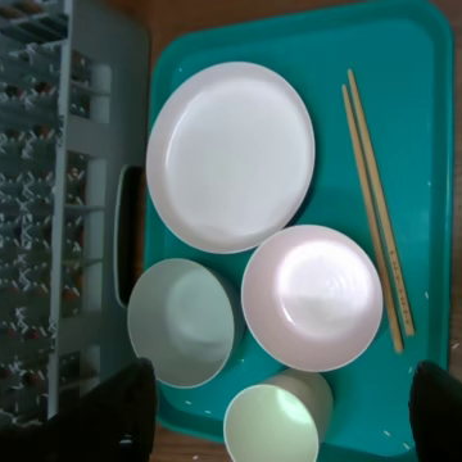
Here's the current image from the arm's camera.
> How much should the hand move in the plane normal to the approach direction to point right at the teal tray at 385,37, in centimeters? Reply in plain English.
The sideways and vertical offset from the gripper's axis to the teal tray at 385,37 is 9.1 centimeters right and 7.3 centimeters up.
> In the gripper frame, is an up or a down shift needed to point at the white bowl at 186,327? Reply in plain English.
In the end effector's frame, the vertical direction toward the white bowl at 186,327 is down.
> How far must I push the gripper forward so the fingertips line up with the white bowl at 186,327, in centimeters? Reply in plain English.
Moving straight along its axis, the tool tip reaches the level of the white bowl at 186,327 after 28.2 centimeters.
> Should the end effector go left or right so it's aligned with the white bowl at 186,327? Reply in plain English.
Aligning the TCP with the white bowl at 186,327 requires a shift to the left.
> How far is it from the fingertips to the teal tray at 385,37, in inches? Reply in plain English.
Straight-line range from the fingertips to the teal tray at 385,37: 14.1 inches.
